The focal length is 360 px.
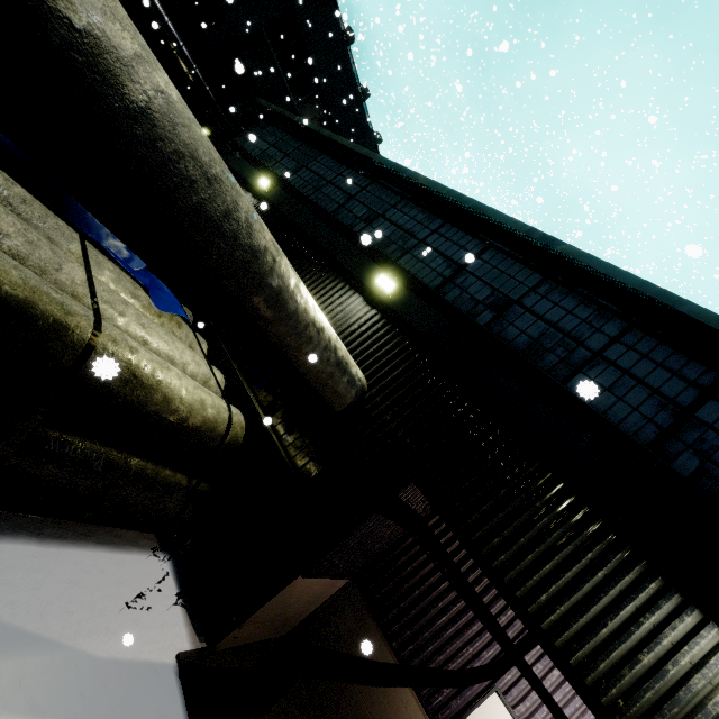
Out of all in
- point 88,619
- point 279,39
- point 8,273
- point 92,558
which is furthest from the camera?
point 279,39

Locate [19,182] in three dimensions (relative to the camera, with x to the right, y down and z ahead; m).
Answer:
(-4.75, -2.47, 5.02)

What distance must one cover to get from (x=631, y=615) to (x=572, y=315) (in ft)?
12.4

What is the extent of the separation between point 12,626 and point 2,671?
34 centimetres

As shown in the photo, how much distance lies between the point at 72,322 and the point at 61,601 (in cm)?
275

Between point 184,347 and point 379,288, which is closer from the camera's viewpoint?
point 184,347

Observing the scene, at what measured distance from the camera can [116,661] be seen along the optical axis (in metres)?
3.62

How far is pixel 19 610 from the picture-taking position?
126 inches

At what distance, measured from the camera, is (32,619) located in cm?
324

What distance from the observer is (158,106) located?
2.28 metres

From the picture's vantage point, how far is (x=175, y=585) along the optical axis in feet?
16.2

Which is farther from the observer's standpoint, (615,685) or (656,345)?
(656,345)

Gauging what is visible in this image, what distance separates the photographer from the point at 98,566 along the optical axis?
4.14m

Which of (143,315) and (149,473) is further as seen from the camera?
(143,315)

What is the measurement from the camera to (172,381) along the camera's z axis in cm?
464

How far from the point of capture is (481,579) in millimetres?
5711

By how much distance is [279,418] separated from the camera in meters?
6.25

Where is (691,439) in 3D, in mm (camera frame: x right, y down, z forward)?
(3899, 943, 4223)

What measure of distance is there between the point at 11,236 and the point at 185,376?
232 cm

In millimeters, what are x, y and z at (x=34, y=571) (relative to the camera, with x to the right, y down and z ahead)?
(-3188, 2076, 3523)

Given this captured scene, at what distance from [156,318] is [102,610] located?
4153mm

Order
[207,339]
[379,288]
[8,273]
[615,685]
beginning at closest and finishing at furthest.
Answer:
1. [8,273]
2. [615,685]
3. [379,288]
4. [207,339]

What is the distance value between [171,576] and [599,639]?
5.18 m
